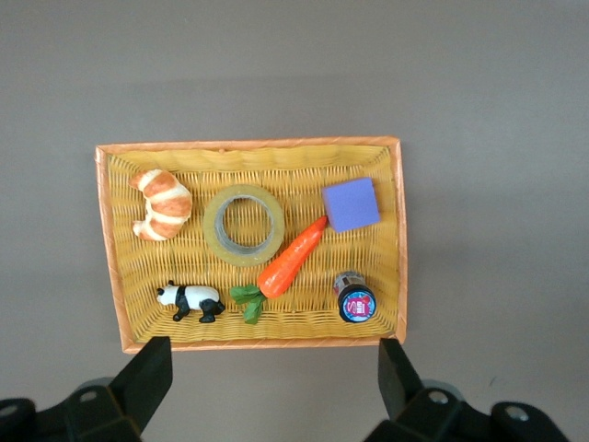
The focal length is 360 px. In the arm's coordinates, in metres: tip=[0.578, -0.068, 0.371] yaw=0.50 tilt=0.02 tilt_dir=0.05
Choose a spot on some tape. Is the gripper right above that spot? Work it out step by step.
Tape: at (240, 255)
Spot straight below the gripper: (285, 242)
Gap right in the picture: about -0.061 m
Gap up in the picture: about -0.010 m
Picture right, in the arm's axes = (cos(yaw), sin(yaw)) = (cos(0.50), sin(0.50)) = (0.878, 0.479)
Picture up, in the arm's axes = (-sin(yaw), cos(yaw)) = (-0.479, 0.878)
Move = gap right * picture right + gap up * picture up = -0.061 * (0.878, 0.479) + (-0.010) * (-0.479, 0.878) = (-0.049, -0.038) m
New position = tip + move = (0.578, -0.068) + (-0.049, -0.038) = (0.529, -0.106) m
Length of the move = sqrt((-0.049)^2 + (-0.038)^2) = 0.062 m
Lined up (within 0.02 m)? 0.062 >= 0.02, so no
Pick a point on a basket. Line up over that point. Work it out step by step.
Basket: at (293, 169)
Spot straight below the gripper: (285, 242)
Gap right in the picture: about 0.013 m
Gap up in the picture: about 0.107 m
Picture right, in the arm's axes = (cos(yaw), sin(yaw)) = (cos(0.50), sin(0.50)) = (0.878, 0.479)
Picture up, in the arm's axes = (-sin(yaw), cos(yaw)) = (-0.479, 0.878)
Move = gap right * picture right + gap up * picture up = 0.013 * (0.878, 0.479) + 0.107 * (-0.479, 0.878) = (-0.040, 0.100) m
New position = tip + move = (0.578, -0.068) + (-0.040, 0.100) = (0.538, 0.032) m
Length of the move = sqrt((-0.040)^2 + 0.100^2) = 0.108 m
Already lined up (within 0.02 m)? 0.108 >= 0.02, so no
